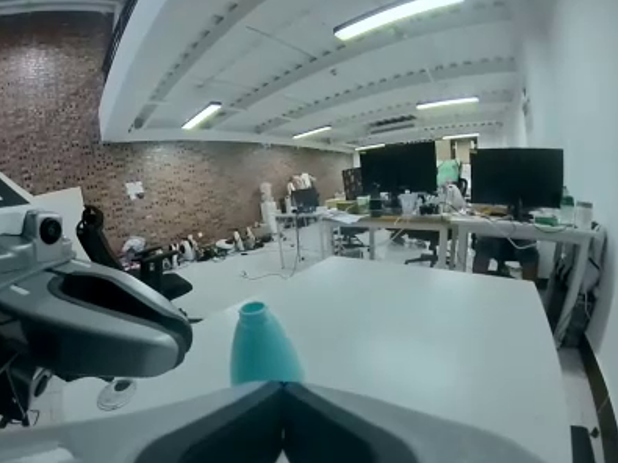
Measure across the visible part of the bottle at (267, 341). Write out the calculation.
Actual size ≈ 5.0 cm
Endpoints: (232, 343), (289, 341)
Size in the image = √((289 − 232)² + (343 − 341)²) = 57 px
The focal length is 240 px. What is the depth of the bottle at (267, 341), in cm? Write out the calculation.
Distance from the camera = focal length × actual size ÷ size in the image = 240 × 5.0 ÷ 57 = 21.1 cm
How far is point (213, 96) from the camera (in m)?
3.474
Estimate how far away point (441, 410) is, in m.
0.215
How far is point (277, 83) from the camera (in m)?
3.278
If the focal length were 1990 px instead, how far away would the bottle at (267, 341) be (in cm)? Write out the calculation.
Distance from the camera = focal length × actual size ÷ size in the image = 1990 × 5.0 ÷ 57 = 174.6 cm
